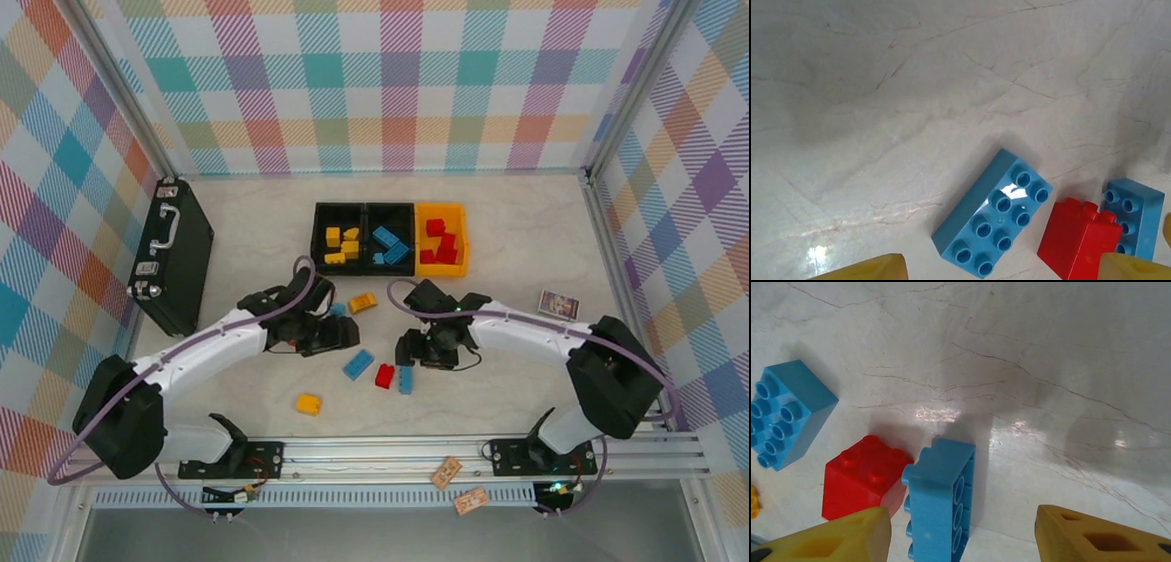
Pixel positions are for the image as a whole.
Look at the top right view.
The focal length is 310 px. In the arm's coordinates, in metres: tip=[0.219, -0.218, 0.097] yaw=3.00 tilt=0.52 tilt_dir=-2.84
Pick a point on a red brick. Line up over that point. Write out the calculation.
Red brick: at (1077, 240)
Going straight down, the gripper lands at: (929, 188)
Gap right in the image ≈ 0.076 m
Gap up in the image ≈ -0.036 m
Image right, in the arm's axes = (cos(yaw), sin(yaw)) = (cos(3.00), sin(3.00)) = (-0.990, 0.141)
Image up, in the arm's axes = (-sin(yaw), cos(yaw)) = (-0.141, -0.990)
Move = gap right × image right + gap up × image up = 0.076 × (-0.990, 0.141) + (-0.036) × (-0.141, -0.990) = (-0.070, 0.046) m
Goal = tip + move = (0.219, -0.218) + (-0.070, 0.046) = (0.149, -0.172) m
Length of the move = √((-0.070)² + 0.046²) = 0.084 m
Already lined up (within 0.02 m)? 0.084 ≥ 0.02, so no
